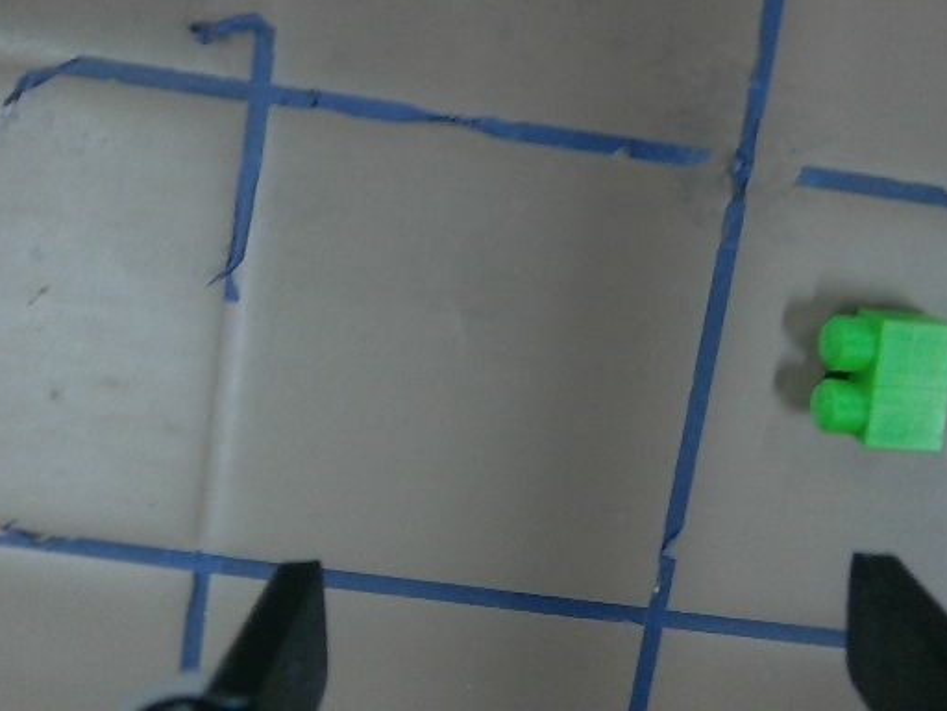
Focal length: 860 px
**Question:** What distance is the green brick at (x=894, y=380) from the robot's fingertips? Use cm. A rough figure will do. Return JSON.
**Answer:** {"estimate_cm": 29}

